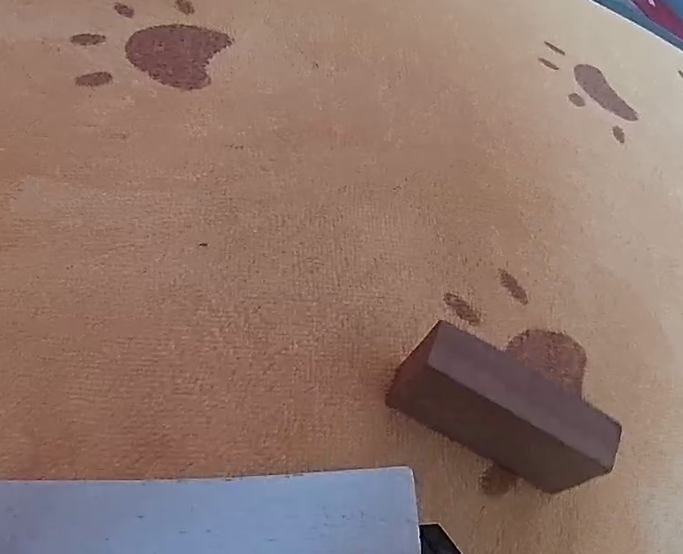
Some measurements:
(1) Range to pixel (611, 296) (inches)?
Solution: 7.7 inches
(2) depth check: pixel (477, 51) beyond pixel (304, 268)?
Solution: Yes
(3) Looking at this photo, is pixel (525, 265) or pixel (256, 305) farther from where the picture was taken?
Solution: Pixel (525, 265)
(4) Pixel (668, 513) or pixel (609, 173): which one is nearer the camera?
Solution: Pixel (668, 513)
